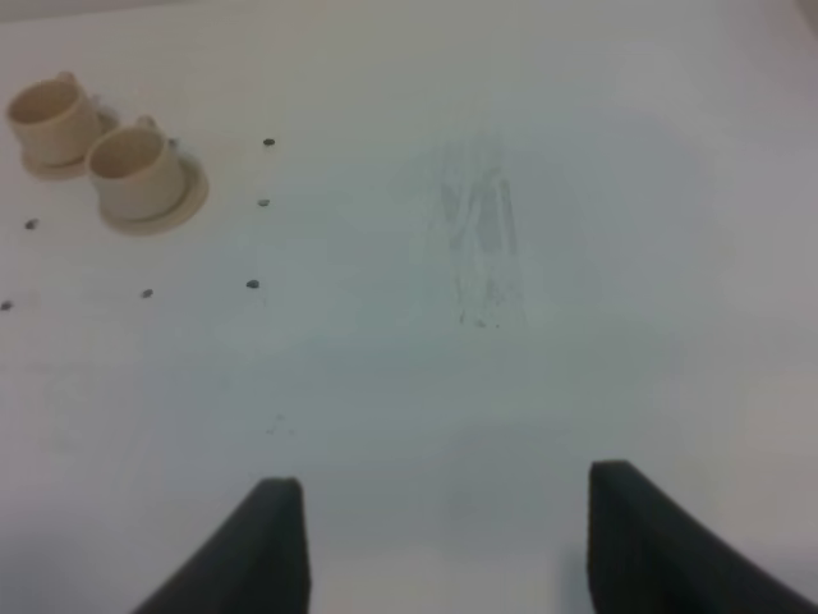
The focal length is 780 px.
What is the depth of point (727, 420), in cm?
40.2
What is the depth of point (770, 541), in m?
0.362
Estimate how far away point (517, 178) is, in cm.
53.0
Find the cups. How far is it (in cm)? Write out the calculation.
Location: (53, 122)
Endpoints: (38, 82), (73, 163)
Span in the image = sqrt((73 - 38)^2 + (163 - 82)^2) = 88 px
Real span: about 6.3 cm
Distance from the camera = focal length * real span / span in the image = 780 * 6.3 / 88 = 55.8 cm
